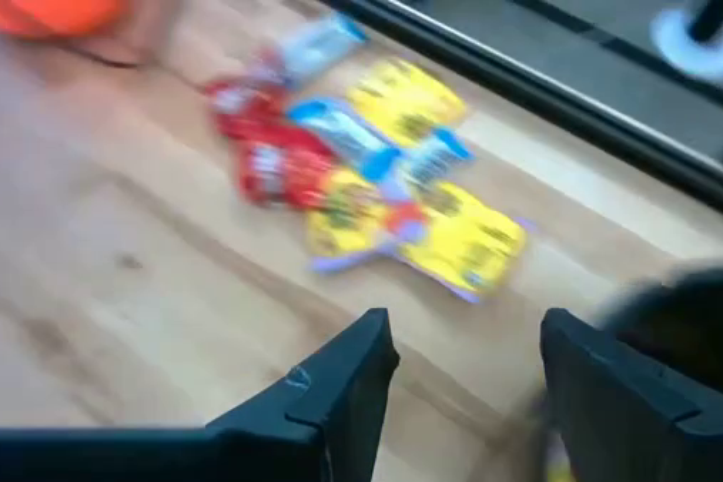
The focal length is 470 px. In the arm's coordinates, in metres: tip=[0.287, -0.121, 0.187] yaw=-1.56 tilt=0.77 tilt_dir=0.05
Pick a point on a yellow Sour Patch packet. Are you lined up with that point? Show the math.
Yellow Sour Patch packet: pixel (402, 100)
Spot straight below the gripper: (458, 409)
Offset right in the picture ≈ -0.040 m
Offset up in the picture ≈ 0.232 m
Picture right, in the arm's axes = (cos(yaw), sin(yaw)) = (cos(-1.56), sin(-1.56)) = (0.011, -1.000)
Picture up, in the arm's axes = (-sin(yaw), cos(yaw)) = (1.000, 0.011)
Move = offset right × picture right + offset up × picture up = -0.040 × (0.011, -1.000) + 0.232 × (1.000, 0.011) = (0.232, 0.043) m
Goal = tip + move = (0.287, -0.121) + (0.232, 0.043) = (0.519, -0.078) m
Length of the move = √(0.232² + 0.043²) = 0.236 m
Lined up (within 0.02 m)? 0.236 ≥ 0.02, so no
